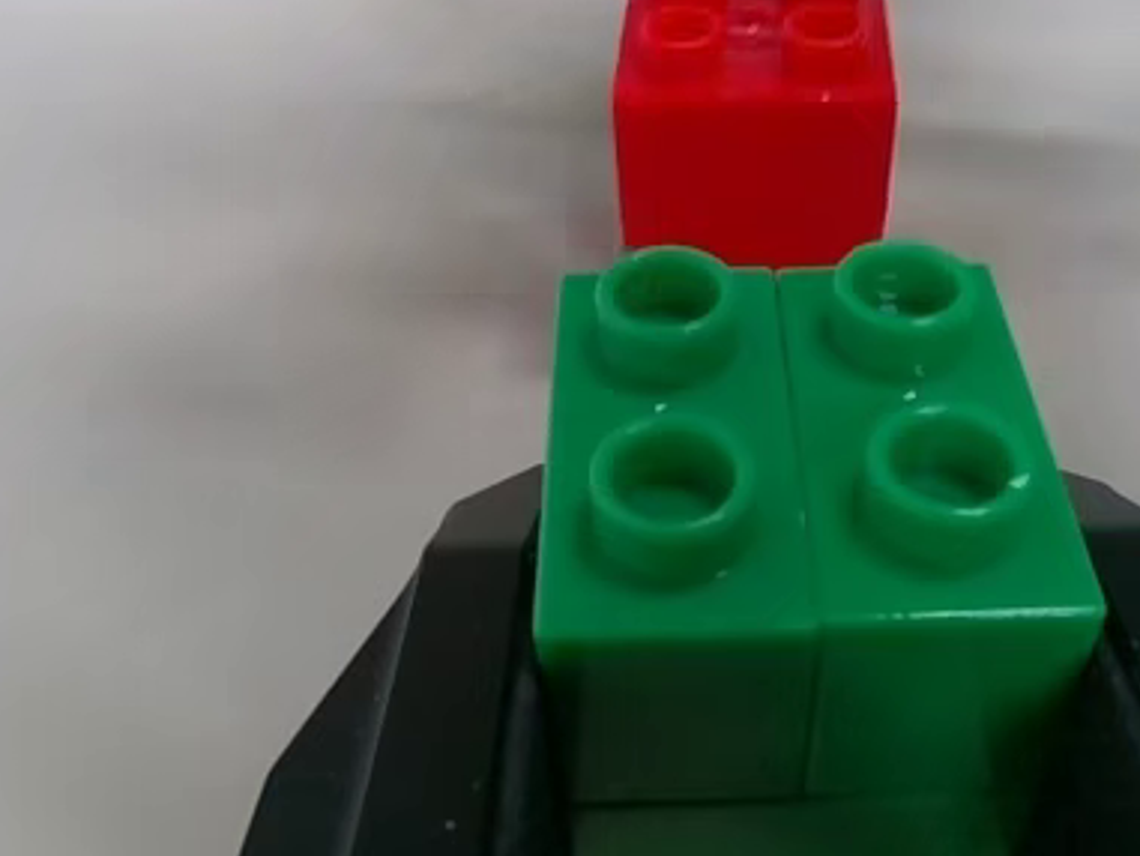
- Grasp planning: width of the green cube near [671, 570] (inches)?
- about 0.6 in
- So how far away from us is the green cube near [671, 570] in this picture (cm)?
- about 6.6 cm
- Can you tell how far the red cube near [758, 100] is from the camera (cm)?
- about 12.7 cm
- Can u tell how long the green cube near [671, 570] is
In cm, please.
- about 3.7 cm
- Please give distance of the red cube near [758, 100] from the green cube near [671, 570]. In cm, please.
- about 7.7 cm
